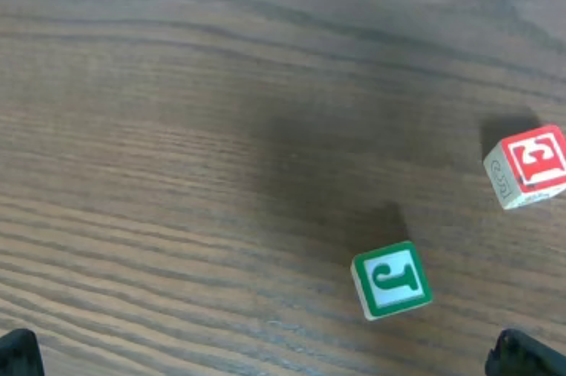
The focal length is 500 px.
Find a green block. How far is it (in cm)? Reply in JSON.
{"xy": [387, 268], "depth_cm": 23.5}
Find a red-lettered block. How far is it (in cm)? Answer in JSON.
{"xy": [530, 162], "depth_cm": 24.1}
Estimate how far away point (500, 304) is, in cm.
25.2
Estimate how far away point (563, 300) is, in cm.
24.8
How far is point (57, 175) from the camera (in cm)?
30.8
